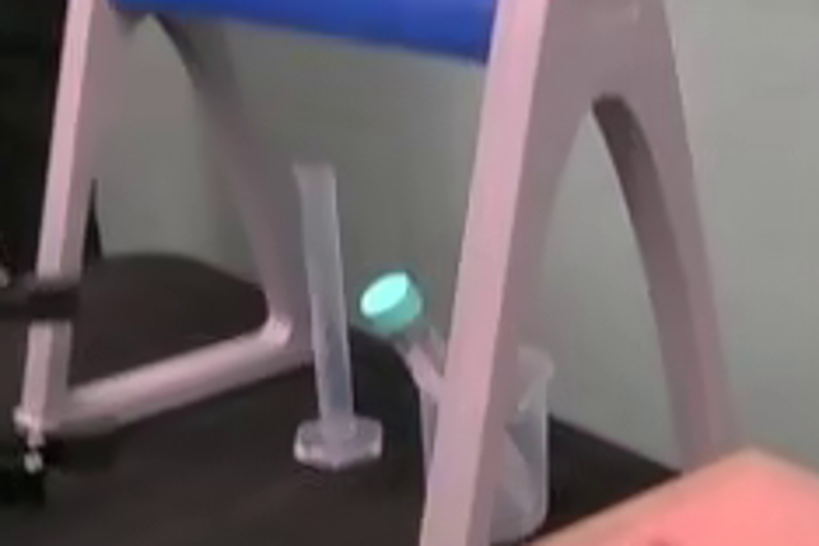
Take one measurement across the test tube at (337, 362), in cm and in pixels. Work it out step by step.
Actual span ~ 11.9 cm
Edge pixels: (337, 208), (337, 467)
Span in the image = 467 - 208 = 259 px
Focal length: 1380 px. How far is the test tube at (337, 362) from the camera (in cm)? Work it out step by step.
Depth = focal length * actual span / span in the image = 1380 * 11.9 / 259 = 63.4 cm
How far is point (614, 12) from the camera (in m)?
0.427
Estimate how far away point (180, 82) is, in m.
1.458
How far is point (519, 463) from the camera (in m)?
0.559
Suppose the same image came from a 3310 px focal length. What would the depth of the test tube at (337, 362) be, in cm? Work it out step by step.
Depth = focal length * actual span / span in the image = 3310 * 11.9 / 259 = 152.1 cm
